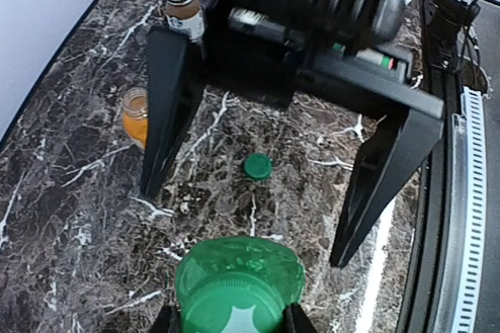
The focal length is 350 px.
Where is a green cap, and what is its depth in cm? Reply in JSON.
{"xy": [258, 167], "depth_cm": 49.3}
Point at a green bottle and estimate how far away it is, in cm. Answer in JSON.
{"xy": [236, 281], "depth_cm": 8.6}
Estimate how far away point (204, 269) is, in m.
0.113
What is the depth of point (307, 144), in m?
0.515
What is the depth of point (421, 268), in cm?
40.6
